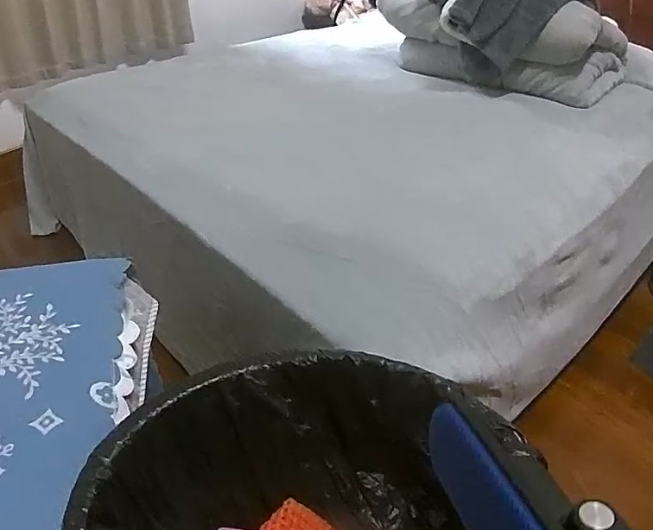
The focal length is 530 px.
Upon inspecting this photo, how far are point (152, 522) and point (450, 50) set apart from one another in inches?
59.01

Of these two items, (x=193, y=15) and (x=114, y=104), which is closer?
(x=114, y=104)

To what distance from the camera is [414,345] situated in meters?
0.597

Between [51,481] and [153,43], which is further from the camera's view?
[153,43]

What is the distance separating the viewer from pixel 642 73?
153.9 centimetres

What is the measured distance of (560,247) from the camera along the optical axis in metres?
0.781

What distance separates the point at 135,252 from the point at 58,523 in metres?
0.857

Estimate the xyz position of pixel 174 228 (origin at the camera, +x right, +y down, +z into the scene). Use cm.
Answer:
(-26.1, -6.4, 88.6)

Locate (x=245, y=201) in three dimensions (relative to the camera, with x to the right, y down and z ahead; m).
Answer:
(-0.130, -0.103, 0.848)

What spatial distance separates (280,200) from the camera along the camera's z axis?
2.747 feet

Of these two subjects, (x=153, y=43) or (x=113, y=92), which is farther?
(x=153, y=43)

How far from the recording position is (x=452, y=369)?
61.5 cm

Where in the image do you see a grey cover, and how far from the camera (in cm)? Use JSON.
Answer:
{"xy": [343, 178], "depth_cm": 90.6}

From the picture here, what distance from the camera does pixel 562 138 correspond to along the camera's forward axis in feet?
3.588

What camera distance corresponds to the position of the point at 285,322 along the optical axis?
68.5 cm

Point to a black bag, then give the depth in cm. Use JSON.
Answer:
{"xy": [127, 471], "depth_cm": 37.2}

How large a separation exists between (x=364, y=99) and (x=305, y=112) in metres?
0.195

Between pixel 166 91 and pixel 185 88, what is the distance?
64 millimetres

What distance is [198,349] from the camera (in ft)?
3.227
